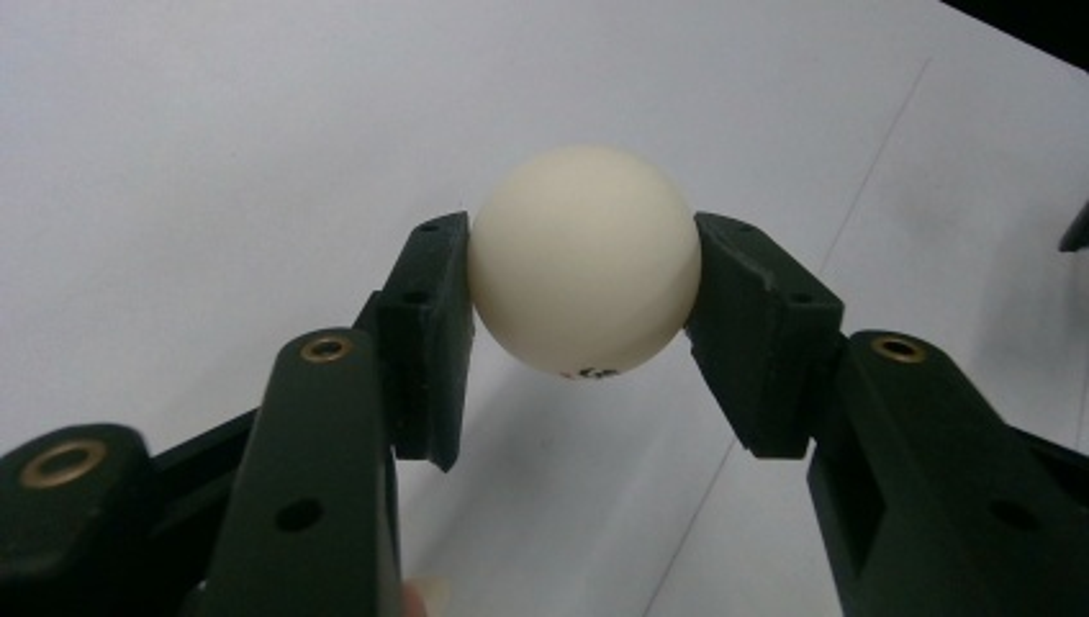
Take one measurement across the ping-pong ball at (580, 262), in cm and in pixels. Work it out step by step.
True span ≈ 3.8 cm
Opposite edges: (468, 262), (699, 262)
Apparent span = 699 - 468 = 231 px
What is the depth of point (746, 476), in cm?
14.8
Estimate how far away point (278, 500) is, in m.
0.053
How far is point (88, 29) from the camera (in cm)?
18.4
